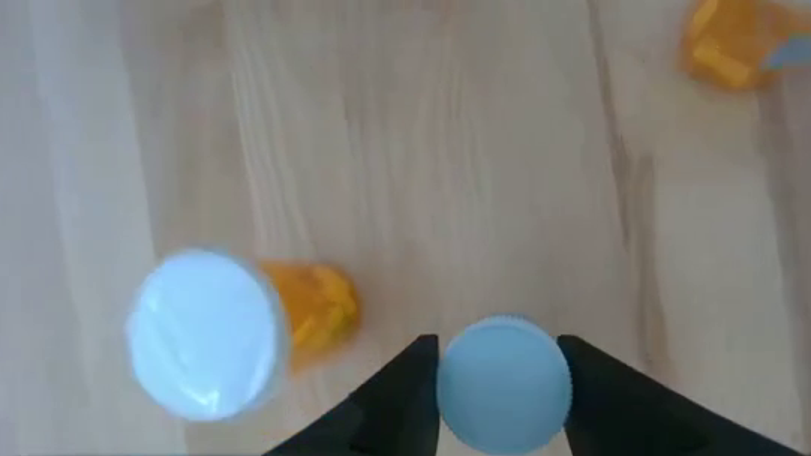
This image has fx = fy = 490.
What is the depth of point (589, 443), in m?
0.086
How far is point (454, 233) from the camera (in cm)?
17.8
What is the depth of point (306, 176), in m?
0.190
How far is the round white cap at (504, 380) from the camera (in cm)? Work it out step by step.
Real size ≈ 2.6 cm
Edges: (504, 315), (504, 455)
Apparent size = 455 − 315 = 140 px
Depth = focal length × real size / apparent size = 490 × 2.6 / 140 = 9.1 cm
